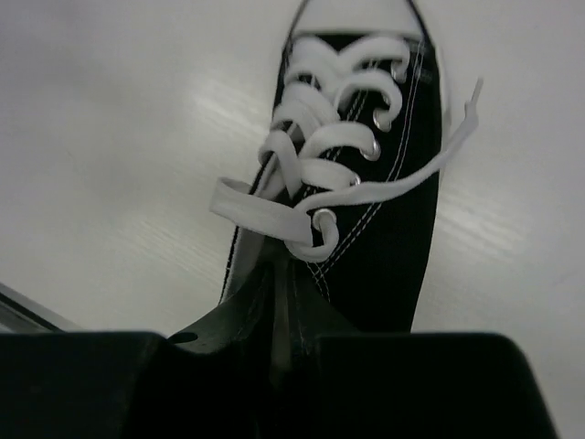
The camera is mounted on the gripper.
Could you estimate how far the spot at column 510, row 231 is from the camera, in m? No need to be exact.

0.21

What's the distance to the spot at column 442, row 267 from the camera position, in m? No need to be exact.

0.21

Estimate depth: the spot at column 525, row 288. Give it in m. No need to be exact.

0.21

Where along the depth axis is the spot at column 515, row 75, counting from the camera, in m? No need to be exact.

0.21

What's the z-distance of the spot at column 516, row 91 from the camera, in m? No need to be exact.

0.21

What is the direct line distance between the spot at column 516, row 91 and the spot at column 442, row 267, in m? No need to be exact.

0.11

